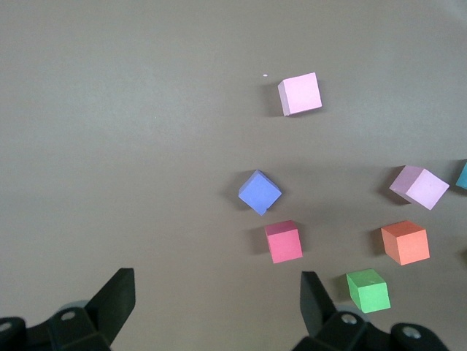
**how much left or right till im lined up with the pink block at (282, 234)
A. right 10.1 centimetres
B. left 10.1 centimetres**
A.

**Along the gripper's forward direction, how far do the fingertips have left to the pink block at (282, 234)?
A. 17.9 centimetres
B. 26.1 centimetres
C. 12.3 centimetres
D. 38.0 centimetres**
D.

